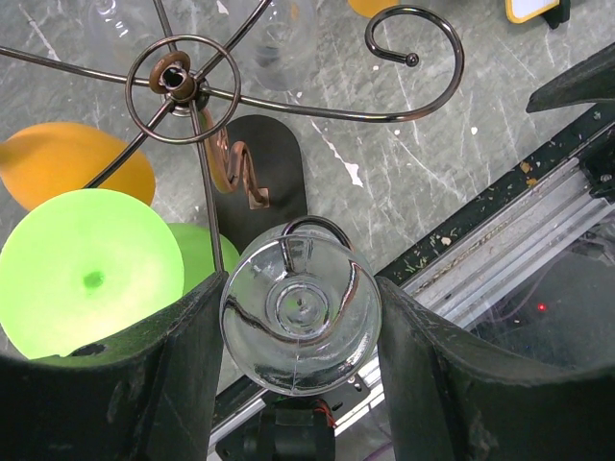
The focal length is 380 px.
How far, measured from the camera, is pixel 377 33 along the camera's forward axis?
1.699ft

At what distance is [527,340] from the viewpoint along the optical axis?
496 mm

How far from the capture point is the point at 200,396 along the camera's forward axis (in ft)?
0.363

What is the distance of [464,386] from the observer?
0.222 feet

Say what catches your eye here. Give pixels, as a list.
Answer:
- clear wine glass (300, 332)
- green glass (91, 279)
- orange glass (77, 174)

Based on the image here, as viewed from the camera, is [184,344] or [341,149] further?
[341,149]

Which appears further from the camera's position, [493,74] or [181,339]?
[493,74]

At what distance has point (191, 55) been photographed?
0.510 metres

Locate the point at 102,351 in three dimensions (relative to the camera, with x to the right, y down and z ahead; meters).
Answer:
(-0.042, 0.025, 0.078)

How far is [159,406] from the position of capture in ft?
0.254

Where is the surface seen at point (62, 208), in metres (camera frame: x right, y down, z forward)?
(-0.100, -0.010, 0.154)

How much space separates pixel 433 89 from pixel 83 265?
19.52 inches

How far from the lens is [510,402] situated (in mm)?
52

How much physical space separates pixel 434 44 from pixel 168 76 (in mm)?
462

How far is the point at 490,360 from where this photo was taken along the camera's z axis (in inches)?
2.79

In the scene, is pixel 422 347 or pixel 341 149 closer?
pixel 422 347

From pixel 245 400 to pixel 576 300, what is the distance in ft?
1.513

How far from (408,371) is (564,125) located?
0.562 metres
